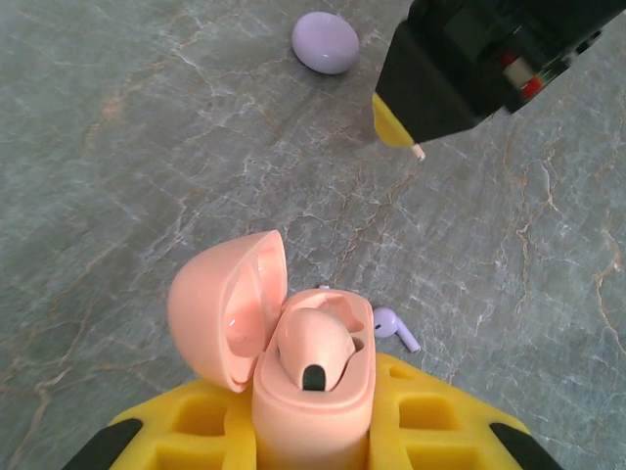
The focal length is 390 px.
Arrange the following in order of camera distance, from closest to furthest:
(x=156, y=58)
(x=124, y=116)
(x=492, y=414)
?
(x=492, y=414) → (x=124, y=116) → (x=156, y=58)

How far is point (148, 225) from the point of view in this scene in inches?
7.94

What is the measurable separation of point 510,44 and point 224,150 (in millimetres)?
156

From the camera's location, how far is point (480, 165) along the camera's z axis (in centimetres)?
28.5

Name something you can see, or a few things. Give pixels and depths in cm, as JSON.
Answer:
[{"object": "closed lilac case", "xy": [326, 41], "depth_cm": 26.7}, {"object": "open pink charging case", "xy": [313, 411], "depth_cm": 5.5}, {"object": "lilac earbud", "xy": [393, 326], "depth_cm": 20.6}]

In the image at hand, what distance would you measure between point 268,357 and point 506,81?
146mm

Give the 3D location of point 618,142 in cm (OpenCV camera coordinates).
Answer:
(28.1, -8.4, 34.5)

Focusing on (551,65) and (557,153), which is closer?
(551,65)

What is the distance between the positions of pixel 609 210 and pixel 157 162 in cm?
33.8

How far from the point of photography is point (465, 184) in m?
0.273

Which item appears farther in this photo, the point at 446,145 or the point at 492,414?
the point at 446,145

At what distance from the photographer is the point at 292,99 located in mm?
263

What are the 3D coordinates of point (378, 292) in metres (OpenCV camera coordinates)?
(0.040, 0.032, 0.221)

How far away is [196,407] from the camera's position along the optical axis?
0.223ft

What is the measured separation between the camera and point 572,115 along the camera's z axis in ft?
1.126

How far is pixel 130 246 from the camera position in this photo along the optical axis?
0.195 metres

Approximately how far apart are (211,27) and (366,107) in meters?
0.123

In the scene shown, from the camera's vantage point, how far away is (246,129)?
243 mm
